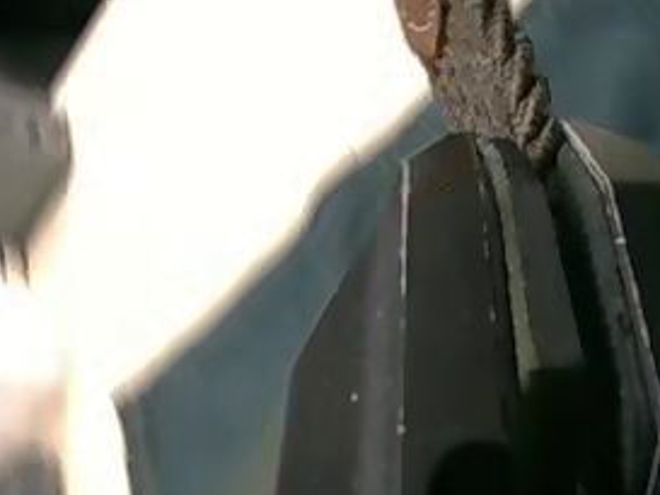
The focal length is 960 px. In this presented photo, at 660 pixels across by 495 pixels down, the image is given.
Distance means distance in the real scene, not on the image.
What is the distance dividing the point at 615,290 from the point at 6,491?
588mm

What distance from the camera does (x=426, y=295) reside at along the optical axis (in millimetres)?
65

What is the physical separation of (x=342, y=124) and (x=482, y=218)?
40.2 centimetres

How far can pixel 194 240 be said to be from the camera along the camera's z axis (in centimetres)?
57.0

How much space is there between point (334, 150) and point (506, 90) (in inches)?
15.02

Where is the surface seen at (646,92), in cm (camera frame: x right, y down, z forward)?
(10.7, -5.2, 30.7)

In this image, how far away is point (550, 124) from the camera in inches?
3.23

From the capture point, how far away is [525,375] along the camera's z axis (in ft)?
0.204

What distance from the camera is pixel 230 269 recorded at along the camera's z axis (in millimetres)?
523

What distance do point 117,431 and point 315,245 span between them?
0.206 m

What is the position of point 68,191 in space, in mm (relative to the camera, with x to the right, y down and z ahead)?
(-195, -44, 745)

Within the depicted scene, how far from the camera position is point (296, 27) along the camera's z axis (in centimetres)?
53.6

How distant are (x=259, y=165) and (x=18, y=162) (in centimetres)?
26.1

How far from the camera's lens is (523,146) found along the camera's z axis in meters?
0.083

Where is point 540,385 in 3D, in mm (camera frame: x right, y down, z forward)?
(14, 9, 62)

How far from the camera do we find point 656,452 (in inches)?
2.26

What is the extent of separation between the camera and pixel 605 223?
0.224ft
